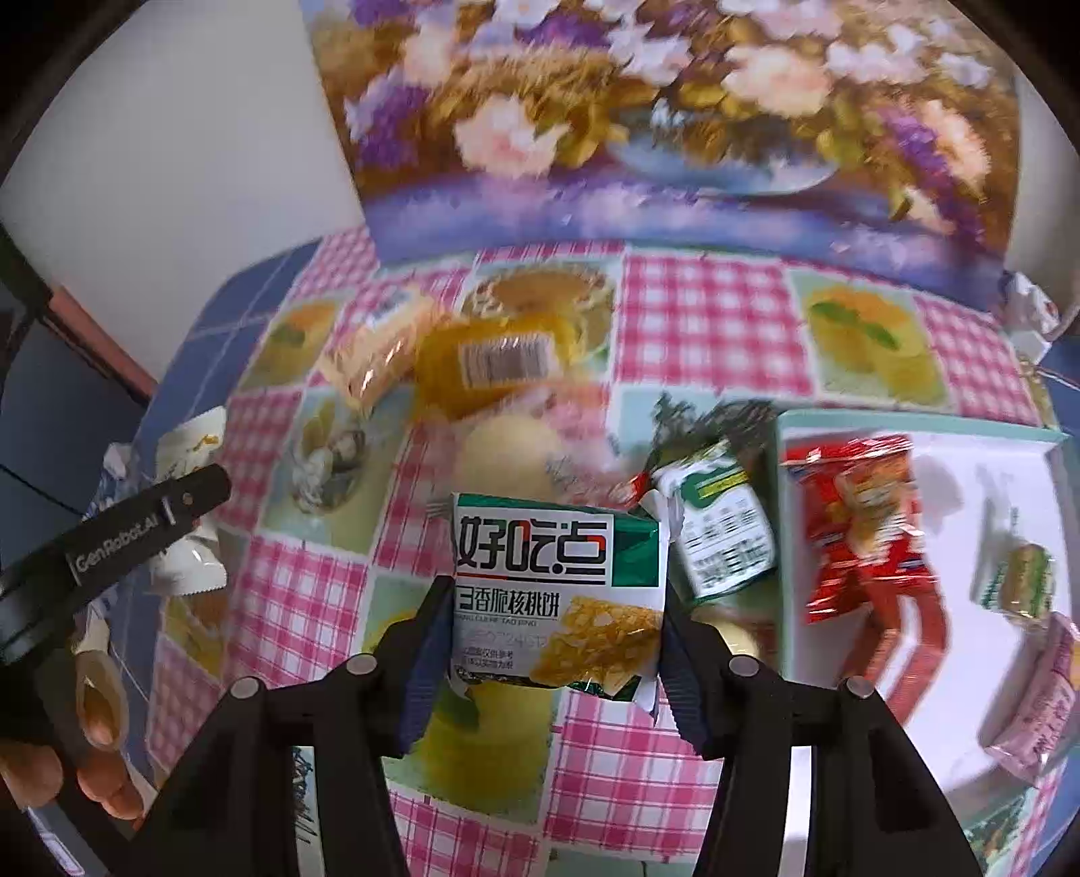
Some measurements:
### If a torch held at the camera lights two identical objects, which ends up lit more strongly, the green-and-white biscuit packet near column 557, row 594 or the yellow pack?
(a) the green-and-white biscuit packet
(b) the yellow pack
(a) the green-and-white biscuit packet

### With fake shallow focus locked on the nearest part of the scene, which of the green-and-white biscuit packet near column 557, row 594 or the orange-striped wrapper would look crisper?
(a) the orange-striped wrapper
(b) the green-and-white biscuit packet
(b) the green-and-white biscuit packet

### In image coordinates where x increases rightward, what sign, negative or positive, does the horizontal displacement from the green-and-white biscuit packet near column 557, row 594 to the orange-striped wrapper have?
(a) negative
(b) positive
(a) negative

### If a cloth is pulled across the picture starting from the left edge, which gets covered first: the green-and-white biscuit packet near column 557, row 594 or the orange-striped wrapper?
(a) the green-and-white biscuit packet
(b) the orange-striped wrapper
(b) the orange-striped wrapper

